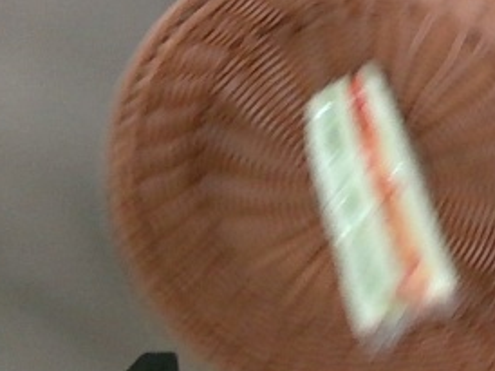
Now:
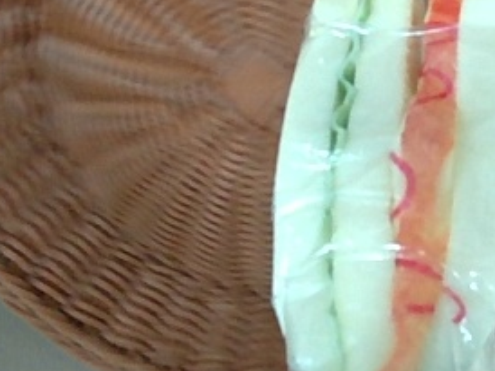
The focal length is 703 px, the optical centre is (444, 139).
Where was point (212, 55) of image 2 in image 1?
hidden
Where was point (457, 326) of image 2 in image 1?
moved
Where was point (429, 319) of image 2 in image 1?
moved
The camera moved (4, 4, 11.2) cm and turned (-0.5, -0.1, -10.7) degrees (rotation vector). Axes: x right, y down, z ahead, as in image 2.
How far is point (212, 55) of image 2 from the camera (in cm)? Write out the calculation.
Same point in image 1: hidden, so can't triangulate
Depth: about 32.2 cm
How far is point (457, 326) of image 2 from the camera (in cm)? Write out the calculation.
Same point in image 1: it moved, so can't triangulate
Depth: about 12.4 cm
